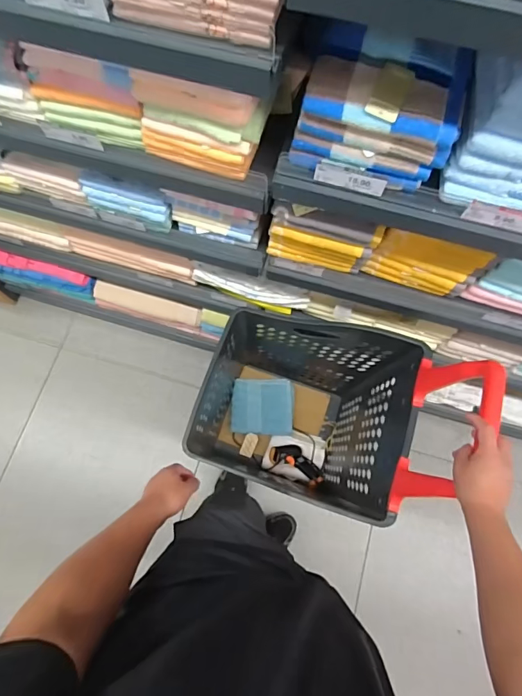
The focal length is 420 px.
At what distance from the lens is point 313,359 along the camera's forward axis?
1.295 meters

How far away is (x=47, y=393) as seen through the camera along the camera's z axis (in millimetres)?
1621

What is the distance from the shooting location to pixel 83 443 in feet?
5.005

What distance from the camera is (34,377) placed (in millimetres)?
1650

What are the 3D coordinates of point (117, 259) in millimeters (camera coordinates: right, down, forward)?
(-415, -256, 1210)

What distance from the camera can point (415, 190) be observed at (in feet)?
2.018

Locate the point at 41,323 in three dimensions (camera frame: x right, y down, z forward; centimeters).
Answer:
(-90.0, -9.8, 171.8)

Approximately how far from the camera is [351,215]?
0.682 meters

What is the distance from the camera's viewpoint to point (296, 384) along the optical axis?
4.804 feet

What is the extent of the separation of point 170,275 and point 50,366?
80.1 cm

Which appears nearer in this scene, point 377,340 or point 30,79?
point 30,79

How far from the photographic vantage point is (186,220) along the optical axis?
2.883 feet

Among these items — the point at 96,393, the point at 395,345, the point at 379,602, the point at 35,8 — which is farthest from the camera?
the point at 96,393

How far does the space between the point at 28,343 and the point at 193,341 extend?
74.7cm

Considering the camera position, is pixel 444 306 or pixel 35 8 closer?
pixel 35 8

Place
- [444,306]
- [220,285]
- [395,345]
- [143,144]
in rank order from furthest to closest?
1. [220,285]
2. [395,345]
3. [444,306]
4. [143,144]

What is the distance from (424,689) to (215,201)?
1483mm

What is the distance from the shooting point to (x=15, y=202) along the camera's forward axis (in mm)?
1041

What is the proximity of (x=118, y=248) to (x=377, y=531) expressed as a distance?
1.250m

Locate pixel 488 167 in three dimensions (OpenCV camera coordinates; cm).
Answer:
(29.9, -23.7, 55.1)

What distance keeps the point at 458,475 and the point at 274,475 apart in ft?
2.750

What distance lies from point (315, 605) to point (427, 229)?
1.838 feet
